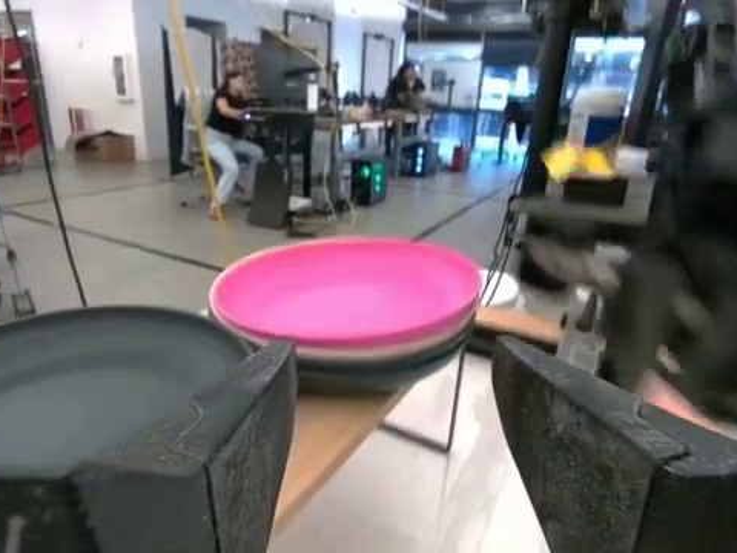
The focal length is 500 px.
Where along the depth axis is the magenta plate near (347, 292), counting from the camera? Round it. Answer: 0.41 metres
Camera distance of point (541, 106)? Round it. Answer: 0.96 metres
Compare point (547, 512) with point (461, 80): which one is closer to the camera? Answer: point (547, 512)
depth from camera for point (31, 443)
Round it. Answer: 0.25 metres
How distant is the magenta plate near (347, 292) from point (591, 37)? Round it. Answer: 0.87 metres
Tell me if point (571, 209) is farther away than point (587, 427). (yes/no) Answer: yes
What's the camera's distance to point (591, 37)? Round it. Answer: 0.98 metres
Using depth, how far is point (31, 443) from point (587, 427)? Round it. Answer: 0.29 metres
